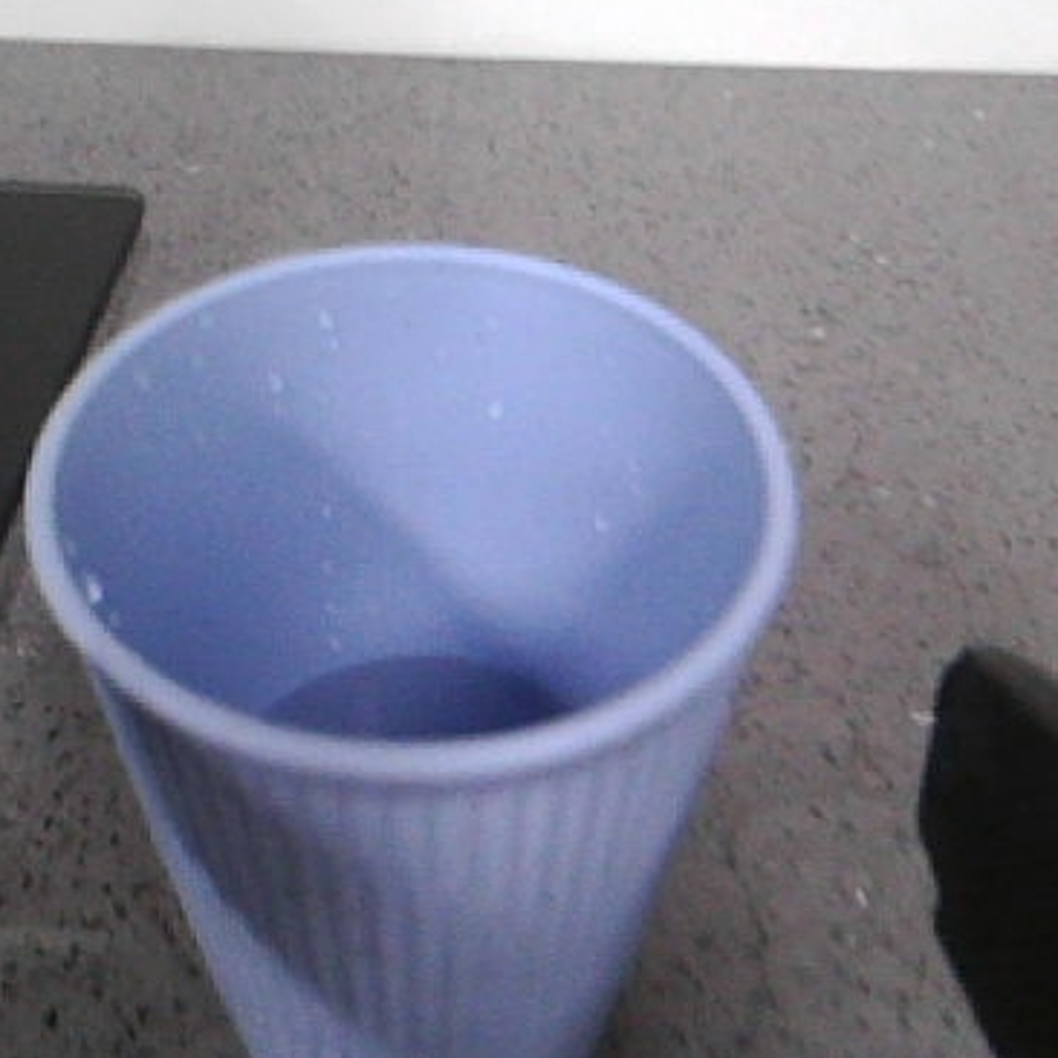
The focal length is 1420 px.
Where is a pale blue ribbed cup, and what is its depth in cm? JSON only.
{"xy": [414, 666], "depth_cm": 21.7}
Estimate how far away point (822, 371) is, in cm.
35.1
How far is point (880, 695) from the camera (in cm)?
27.3
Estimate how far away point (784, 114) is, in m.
0.446
